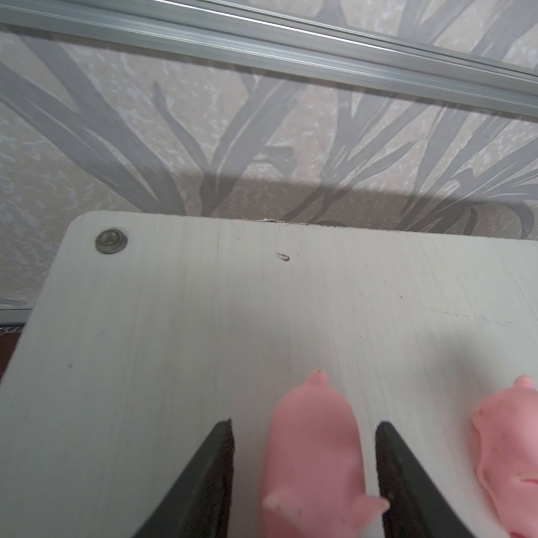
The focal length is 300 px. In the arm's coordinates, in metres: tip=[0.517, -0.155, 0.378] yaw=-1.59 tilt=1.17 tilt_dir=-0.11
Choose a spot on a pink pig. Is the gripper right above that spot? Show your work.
Pink pig: pixel (530, 467)
Going straight down, the gripper lands at: (306, 442)
Offset right in the image ≈ 0.073 m
Offset up in the image ≈ -0.006 m
Image right, in the arm's axes = (cos(yaw), sin(yaw)) = (cos(-1.59), sin(-1.59)) = (-0.019, -1.000)
Image up, in the arm's axes = (-sin(yaw), cos(yaw)) = (1.000, -0.019)
Move = offset right * image right + offset up * image up = 0.073 * (-0.019, -1.000) + (-0.006) * (1.000, -0.019) = (-0.007, -0.073) m
Goal = tip + move = (0.517, -0.155) + (-0.007, -0.073) = (0.510, -0.228) m
Distance to move = sqrt((-0.007)^2 + (-0.073)^2) = 0.073 m
Lined up (within 0.02 m)? 0.073 >= 0.02, so no
